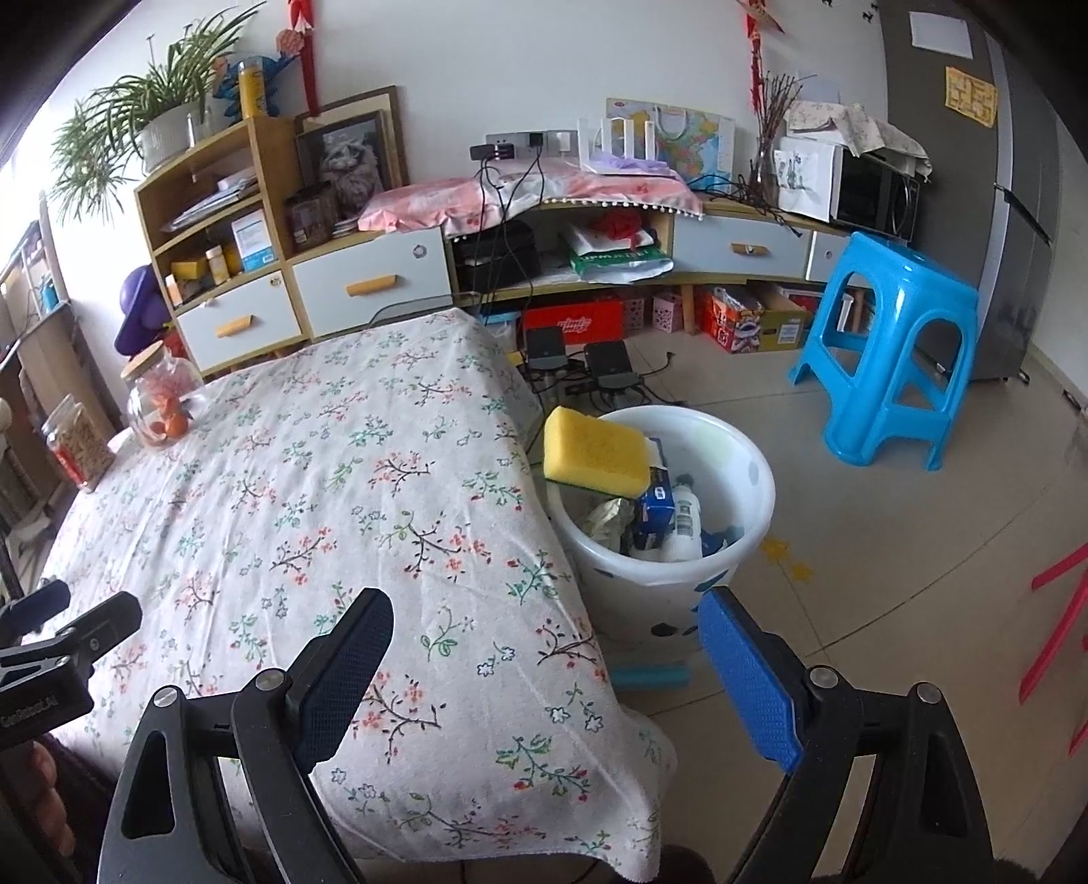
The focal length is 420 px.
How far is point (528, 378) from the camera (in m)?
0.877
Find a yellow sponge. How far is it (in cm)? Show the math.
Position in the image: (587, 452)
Opposite edges: (544, 440), (649, 466)
Size in the image = √((649 − 544)² + (466 − 440)²) = 108 px
Real size ≈ 9.0 cm
Depth = focal length × real size / size in the image = 420 × 9.0 / 108 = 35.0 cm
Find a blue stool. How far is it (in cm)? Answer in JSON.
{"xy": [859, 431], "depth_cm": 70.7}
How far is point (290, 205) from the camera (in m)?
0.705
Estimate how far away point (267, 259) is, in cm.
74.9
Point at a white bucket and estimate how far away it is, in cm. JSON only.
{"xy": [640, 606], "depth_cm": 31.9}
